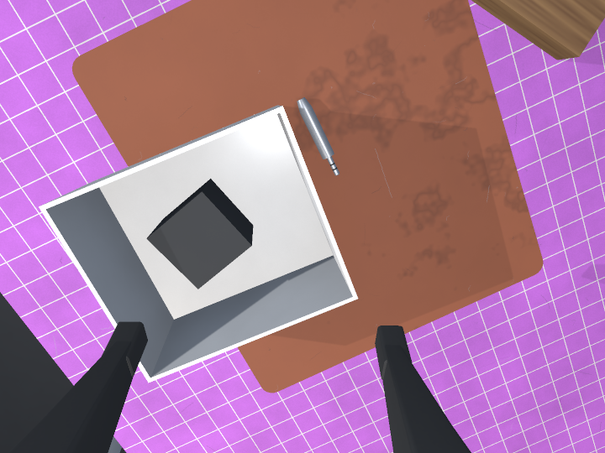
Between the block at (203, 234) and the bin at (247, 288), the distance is 2.9 inches.
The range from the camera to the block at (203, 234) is 9.3 inches.
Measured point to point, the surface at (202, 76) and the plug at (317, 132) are 3.1 inches apart.
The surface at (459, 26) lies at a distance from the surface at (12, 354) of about 50.7 inches.
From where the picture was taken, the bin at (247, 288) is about 11.6 inches away.
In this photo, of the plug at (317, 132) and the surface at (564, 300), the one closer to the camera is the plug at (317, 132).
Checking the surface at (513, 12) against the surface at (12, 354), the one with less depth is the surface at (513, 12).
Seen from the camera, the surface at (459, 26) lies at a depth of 10.2 inches.
